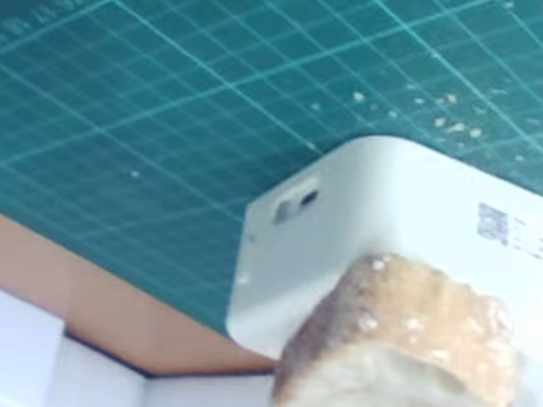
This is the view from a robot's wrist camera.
Q: Checking: how far is the block at (x=500, y=237) from my camera right now? Tell me briefly.
A: Maybe 0.371 m.
Q: Please estimate how far the block at (x=500, y=237) lies from the spot at (x=347, y=326). Tell me briefly.
A: Around 0.081 m.
Q: Is the spot at (x=290, y=230) at a shallower depth than the spot at (x=347, y=326)? (Y/N)
A: N
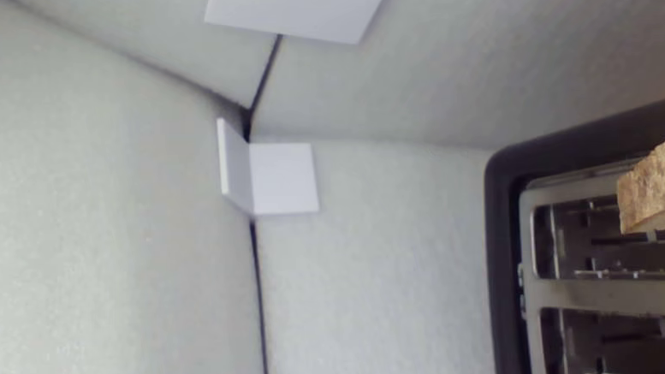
Q: Checking: how far is the toaster at (x=503, y=245) from my camera right now? Tell me briefly.
A: Maybe 0.502 m.
Q: Please estimate how far the toaster at (x=503, y=245) lies from the spot at (x=175, y=181). Tell me briefly.
A: Around 0.261 m.
Q: Is the spot at (x=590, y=56) at a shallower depth than the spot at (x=175, y=181)? (Y/N)
A: N
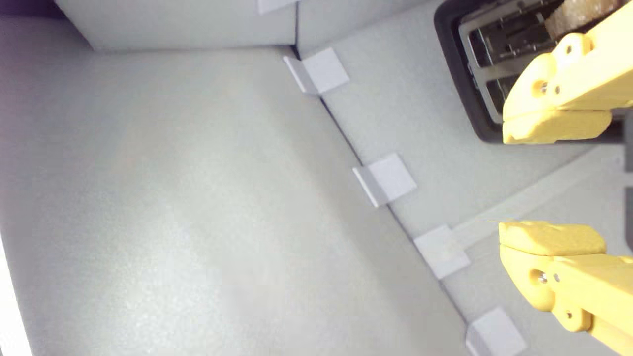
Q: Checking: how far is the foam wall at (x=173, y=197) from my camera right now? Tell me briefly.
A: Maybe 0.403 m.
Q: Please estimate how far the foam wall at (x=173, y=197) lies from the spot at (x=114, y=124). Tell me briefly.
A: Around 0.109 m.
Q: Is the spot at (x=136, y=66) at a shallower depth than the spot at (x=466, y=156)? (Y/N)
A: Y
